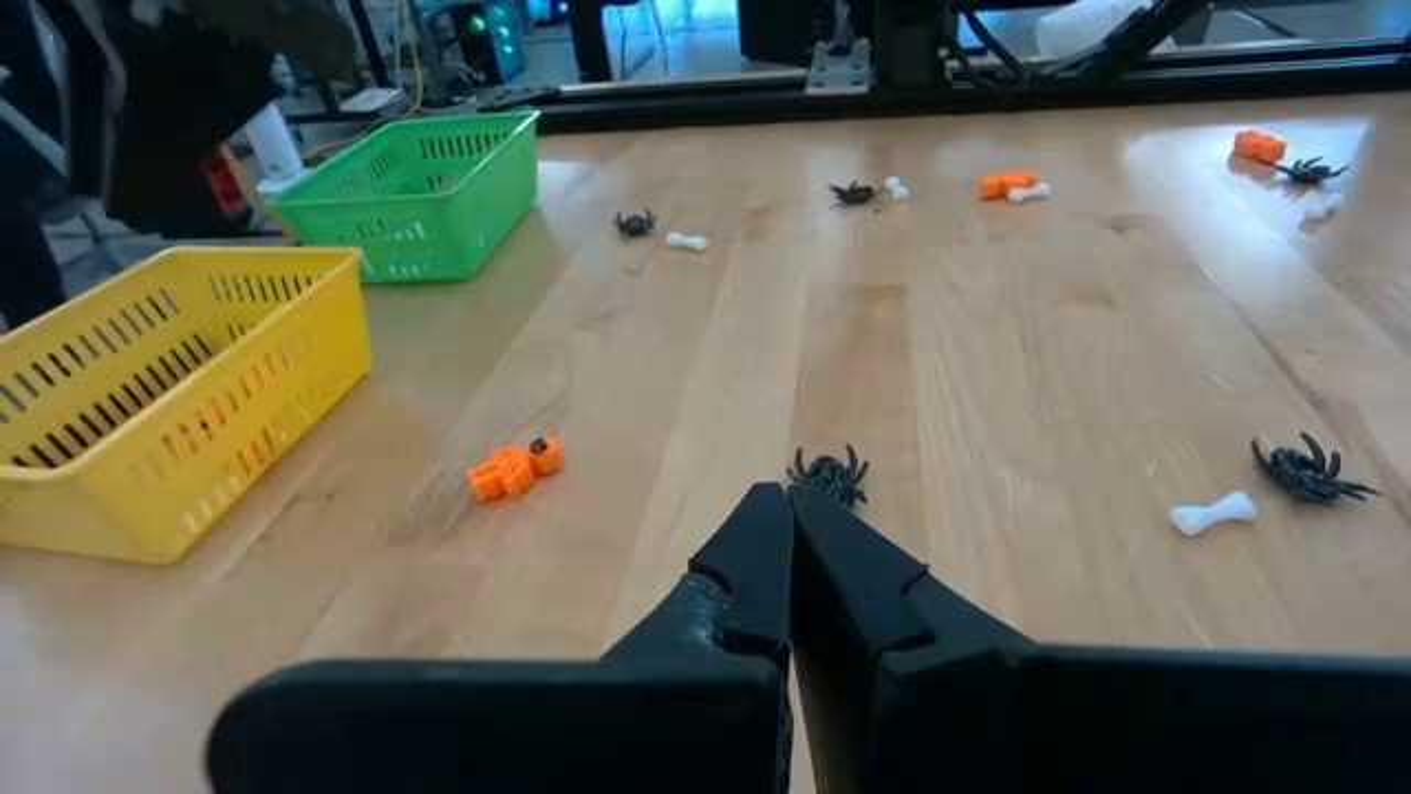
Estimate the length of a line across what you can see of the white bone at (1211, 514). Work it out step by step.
Physical span ≈ 2.5 cm
Edge pixels: (1174, 523), (1253, 504)
Span in the image = √((1253 − 1174)² + (523 − 504)²) = 81 px
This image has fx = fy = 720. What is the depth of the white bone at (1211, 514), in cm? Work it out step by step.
Distance from the camera = focal length × physical span ÷ span in the image = 720 × 2.5 ÷ 81 = 22.2 cm
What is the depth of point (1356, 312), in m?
0.295
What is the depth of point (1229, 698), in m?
0.034
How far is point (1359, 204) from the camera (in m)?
0.373
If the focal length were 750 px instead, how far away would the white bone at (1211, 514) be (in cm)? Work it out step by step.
Distance from the camera = focal length × physical span ÷ span in the image = 750 × 2.5 ÷ 81 = 23.1 cm
